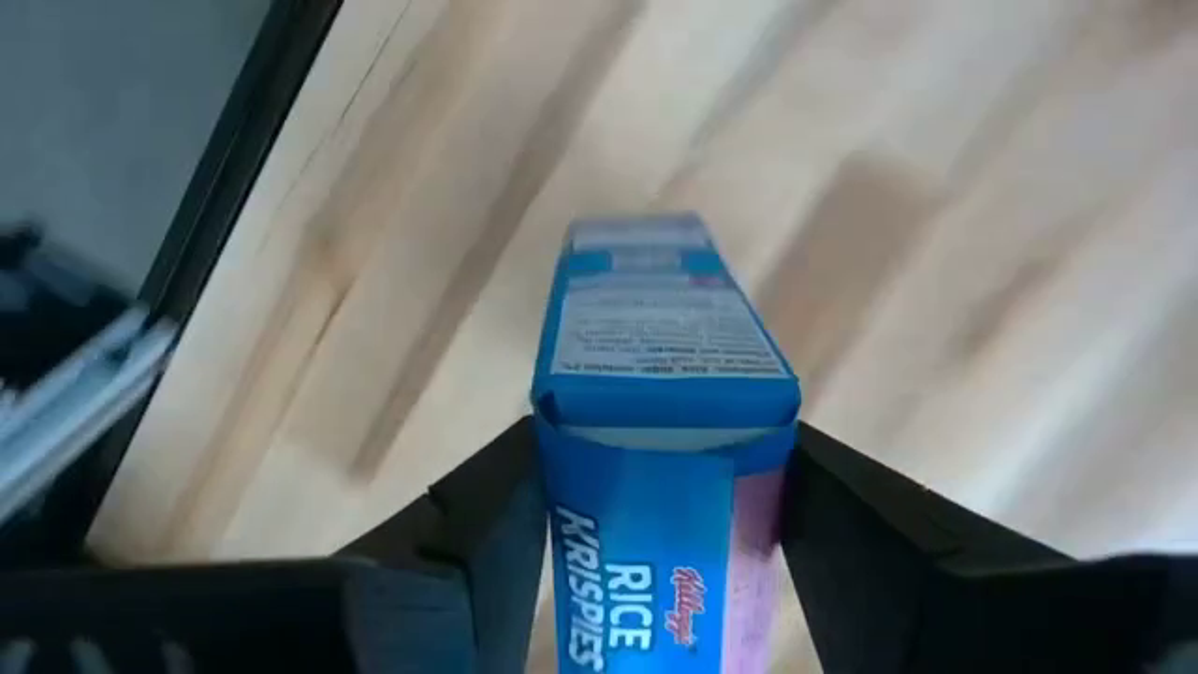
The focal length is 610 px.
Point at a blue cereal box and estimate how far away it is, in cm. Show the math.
Pixel: (659, 375)
Edges: (540, 443), (794, 443)
Span in the image = 794 - 540 = 254 px
True span ~ 3.7 cm
Distance = focal length * true span / span in the image = 610 * 3.7 / 254 = 8.9 cm
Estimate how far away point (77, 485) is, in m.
0.254
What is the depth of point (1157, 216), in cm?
21.9
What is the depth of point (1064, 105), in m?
0.213
